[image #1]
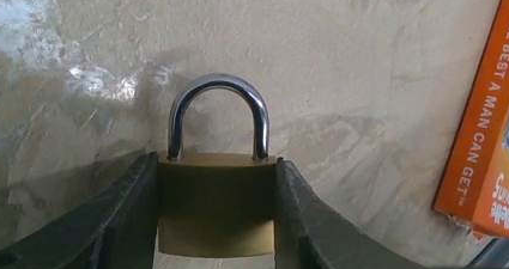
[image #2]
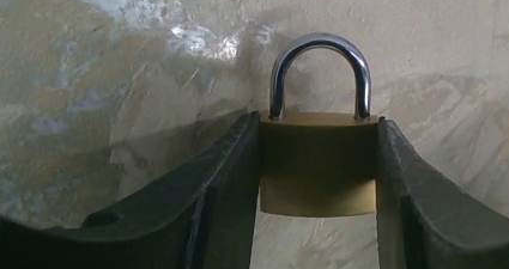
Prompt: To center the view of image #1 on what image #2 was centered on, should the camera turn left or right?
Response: left

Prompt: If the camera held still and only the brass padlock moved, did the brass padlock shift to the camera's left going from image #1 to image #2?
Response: no

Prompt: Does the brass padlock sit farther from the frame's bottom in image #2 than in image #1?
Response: yes

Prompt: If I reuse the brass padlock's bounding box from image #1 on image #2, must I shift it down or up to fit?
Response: up

